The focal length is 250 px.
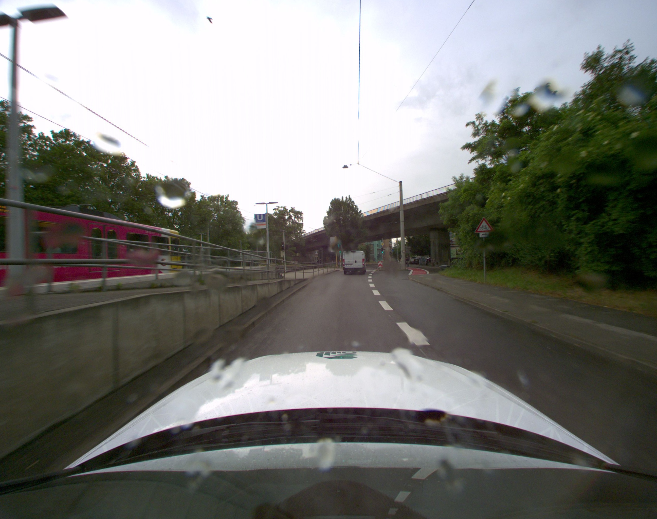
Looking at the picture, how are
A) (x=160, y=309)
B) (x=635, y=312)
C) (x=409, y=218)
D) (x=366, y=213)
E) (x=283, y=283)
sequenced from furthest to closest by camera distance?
1. (x=366, y=213)
2. (x=409, y=218)
3. (x=283, y=283)
4. (x=635, y=312)
5. (x=160, y=309)

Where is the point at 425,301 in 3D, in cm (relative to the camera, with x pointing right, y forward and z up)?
(327, 864, -150)

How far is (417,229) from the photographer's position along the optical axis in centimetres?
4547

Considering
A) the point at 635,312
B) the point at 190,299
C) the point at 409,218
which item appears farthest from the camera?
the point at 409,218

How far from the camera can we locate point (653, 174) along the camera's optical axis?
537 cm

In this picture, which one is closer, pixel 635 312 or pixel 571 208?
pixel 635 312

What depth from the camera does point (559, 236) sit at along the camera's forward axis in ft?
25.7

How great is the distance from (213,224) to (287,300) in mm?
41349

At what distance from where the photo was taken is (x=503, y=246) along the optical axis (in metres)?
13.0

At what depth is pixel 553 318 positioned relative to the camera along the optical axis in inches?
215

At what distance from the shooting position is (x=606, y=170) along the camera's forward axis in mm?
6124

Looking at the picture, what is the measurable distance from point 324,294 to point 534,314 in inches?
268

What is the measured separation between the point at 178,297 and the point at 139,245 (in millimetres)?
2521

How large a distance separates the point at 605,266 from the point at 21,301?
11.8 m

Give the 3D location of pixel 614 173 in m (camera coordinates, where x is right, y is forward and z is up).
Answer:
(6.90, 6.03, 2.04)

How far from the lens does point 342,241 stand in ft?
125

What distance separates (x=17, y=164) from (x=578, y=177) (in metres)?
11.9

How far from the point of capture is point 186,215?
1492 inches

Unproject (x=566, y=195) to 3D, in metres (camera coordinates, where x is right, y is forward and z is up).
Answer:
(6.64, 6.98, 1.75)

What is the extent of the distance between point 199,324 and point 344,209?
36717mm

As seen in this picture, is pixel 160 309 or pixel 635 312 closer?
pixel 160 309

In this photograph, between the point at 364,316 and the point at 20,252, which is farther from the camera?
the point at 364,316

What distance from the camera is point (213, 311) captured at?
15.6 feet
